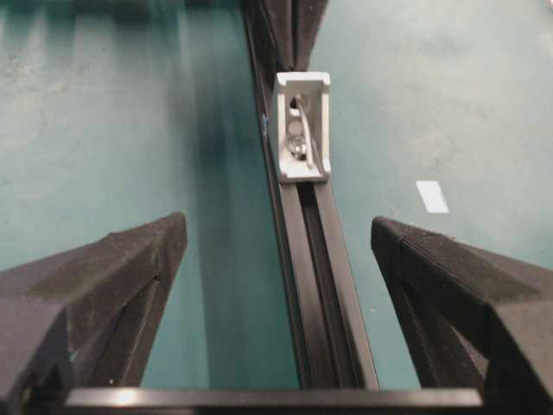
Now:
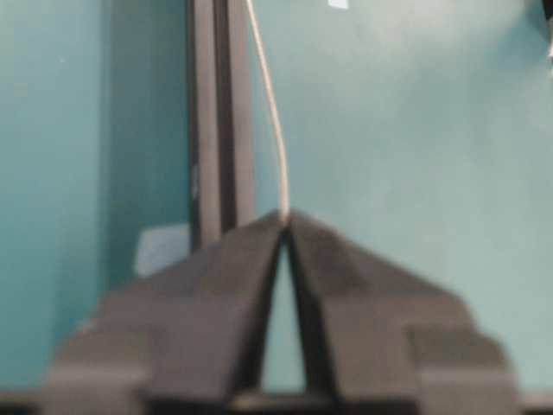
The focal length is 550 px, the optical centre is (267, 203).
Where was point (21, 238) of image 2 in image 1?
out of view
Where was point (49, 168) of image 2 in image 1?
out of view
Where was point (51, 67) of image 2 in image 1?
hidden
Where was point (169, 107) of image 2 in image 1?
[272, 348]
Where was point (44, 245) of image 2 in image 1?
out of view
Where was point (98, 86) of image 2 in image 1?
[190, 337]
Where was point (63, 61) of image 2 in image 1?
hidden
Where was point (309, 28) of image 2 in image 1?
hidden
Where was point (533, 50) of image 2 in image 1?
out of view
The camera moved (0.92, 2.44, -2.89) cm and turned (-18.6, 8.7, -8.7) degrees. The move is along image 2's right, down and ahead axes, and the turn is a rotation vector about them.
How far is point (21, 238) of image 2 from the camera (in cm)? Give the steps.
Match in image 1: out of view, so can't triangulate
Estimated depth ≈ 19.6 cm
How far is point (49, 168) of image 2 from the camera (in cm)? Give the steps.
Match in image 1: out of view, so can't triangulate
Estimated depth ≈ 20.6 cm
